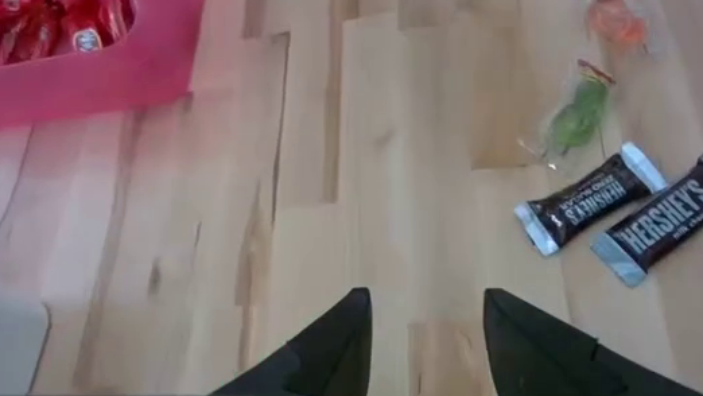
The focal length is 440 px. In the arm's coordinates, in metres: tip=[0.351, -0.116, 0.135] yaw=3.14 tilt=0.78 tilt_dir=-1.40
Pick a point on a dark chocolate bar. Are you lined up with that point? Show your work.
Dark chocolate bar: pixel (649, 233)
Spot straight below the gripper: (452, 367)
Gap right in the picture ≈ 0.109 m
Gap up in the picture ≈ 0.064 m
Picture right, in the arm's axes = (cos(yaw), sin(yaw)) = (cos(3.14), sin(3.14)) = (-1.000, 0.002)
Picture up, in the arm's axes = (-sin(yaw), cos(yaw)) = (-0.002, -1.000)
Move = gap right × picture right + gap up × picture up = 0.109 × (-1.000, 0.002) + 0.064 × (-0.002, -1.000) = (-0.109, -0.064) m
New position = tip + move = (0.351, -0.116) + (-0.109, -0.064) = (0.242, -0.180) m
Length of the move = √((-0.109)² + (-0.064)²) = 0.126 m
Lined up (within 0.02 m)? 0.126 ≥ 0.02, so no
